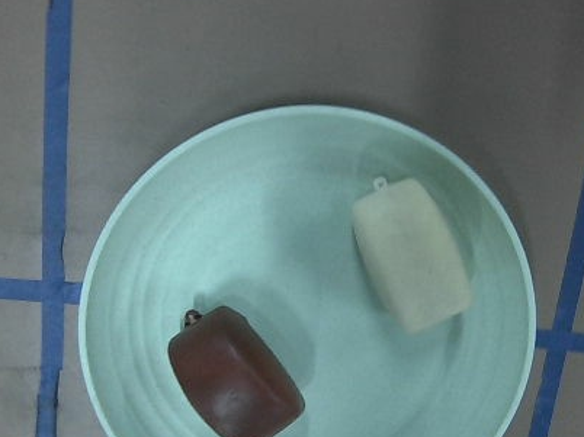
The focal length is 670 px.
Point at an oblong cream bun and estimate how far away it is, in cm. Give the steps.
Position in the image: (411, 254)
Endpoints: (379, 177), (437, 324)
Apparent size = √((437 − 379)² + (324 − 177)²) = 158 px
Actual size ≈ 6.9 cm
Distance from the camera = focal length × actual size ÷ apparent size = 670 × 6.9 ÷ 158 = 29.3 cm
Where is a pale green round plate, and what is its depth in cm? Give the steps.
Position in the image: (289, 202)
Endpoints: (79, 325), (535, 325)
Apparent size = 535 − 79 = 456 px
Actual size ≈ 19.9 cm
Distance from the camera = focal length × actual size ÷ apparent size = 670 × 19.9 ÷ 456 = 29.2 cm
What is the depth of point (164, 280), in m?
0.308
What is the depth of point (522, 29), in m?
0.295
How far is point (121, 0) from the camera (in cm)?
28.2
